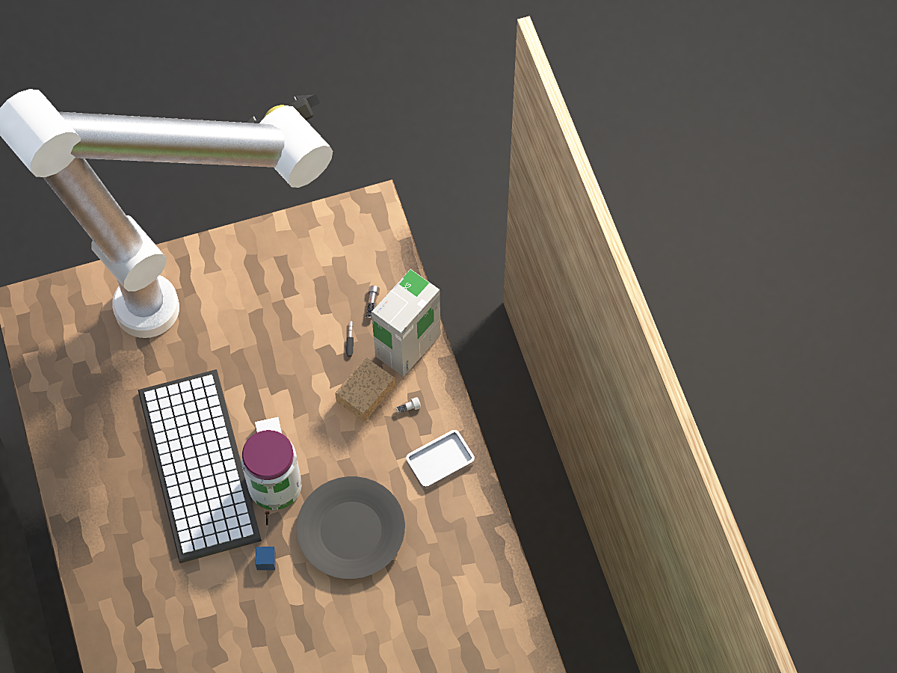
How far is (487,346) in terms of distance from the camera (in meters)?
3.744

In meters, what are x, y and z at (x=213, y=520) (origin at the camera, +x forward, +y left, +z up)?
(2.922, 0.365, -0.286)

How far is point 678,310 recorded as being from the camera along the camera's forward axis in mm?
3777

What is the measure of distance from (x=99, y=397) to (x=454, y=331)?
0.934 meters

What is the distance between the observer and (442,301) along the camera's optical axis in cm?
378.8

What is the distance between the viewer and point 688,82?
4.014 metres

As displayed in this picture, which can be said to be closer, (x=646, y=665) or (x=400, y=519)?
(x=400, y=519)

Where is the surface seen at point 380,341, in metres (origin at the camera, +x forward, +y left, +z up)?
(2.986, 0.107, -0.008)

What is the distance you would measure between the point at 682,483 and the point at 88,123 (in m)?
0.976

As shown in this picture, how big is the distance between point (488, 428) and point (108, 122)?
4.355 feet

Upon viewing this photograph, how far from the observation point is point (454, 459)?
117.20 inches

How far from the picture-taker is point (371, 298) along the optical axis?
121.58 inches

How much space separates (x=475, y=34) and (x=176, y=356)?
4.323 ft

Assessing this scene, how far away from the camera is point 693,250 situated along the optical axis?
383.7cm

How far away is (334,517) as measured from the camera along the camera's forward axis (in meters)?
2.934

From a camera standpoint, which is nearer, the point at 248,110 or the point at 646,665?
the point at 646,665

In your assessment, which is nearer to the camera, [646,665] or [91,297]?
[91,297]
